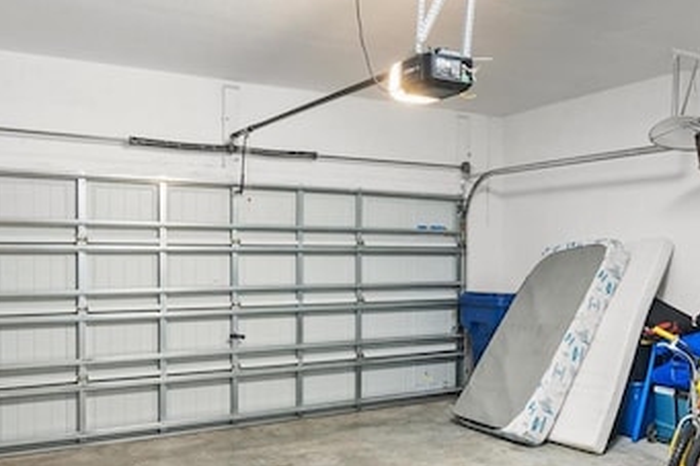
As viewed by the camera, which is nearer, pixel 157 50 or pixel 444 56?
pixel 444 56

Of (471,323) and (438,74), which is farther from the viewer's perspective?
(471,323)

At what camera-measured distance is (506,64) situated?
16.6 ft

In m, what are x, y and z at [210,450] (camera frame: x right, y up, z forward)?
(-1.00, -1.57, 4.83)

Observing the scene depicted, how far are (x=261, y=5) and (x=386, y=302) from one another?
3.23m

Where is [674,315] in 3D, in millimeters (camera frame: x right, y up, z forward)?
(2535, -639, 5048)

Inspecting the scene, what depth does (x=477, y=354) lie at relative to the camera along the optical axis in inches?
255

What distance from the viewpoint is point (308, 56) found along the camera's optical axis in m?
4.87

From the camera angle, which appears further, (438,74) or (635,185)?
(635,185)

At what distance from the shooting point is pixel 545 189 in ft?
21.3

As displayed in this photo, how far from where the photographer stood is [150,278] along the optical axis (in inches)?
208

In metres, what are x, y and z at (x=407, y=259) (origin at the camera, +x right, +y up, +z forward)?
(0.57, -0.26, 6.41)

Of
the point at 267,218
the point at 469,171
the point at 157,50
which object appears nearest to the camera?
the point at 157,50

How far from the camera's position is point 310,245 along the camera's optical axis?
591 cm

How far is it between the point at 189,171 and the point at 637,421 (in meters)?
4.00

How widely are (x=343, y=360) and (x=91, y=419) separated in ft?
7.00

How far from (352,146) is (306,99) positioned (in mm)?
613

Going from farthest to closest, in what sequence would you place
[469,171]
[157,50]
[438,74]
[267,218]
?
[469,171], [267,218], [157,50], [438,74]

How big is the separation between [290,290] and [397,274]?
111 centimetres

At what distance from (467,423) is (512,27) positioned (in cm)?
309

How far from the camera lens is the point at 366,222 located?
619 centimetres

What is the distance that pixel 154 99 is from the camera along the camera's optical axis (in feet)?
17.5

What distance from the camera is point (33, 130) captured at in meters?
4.90
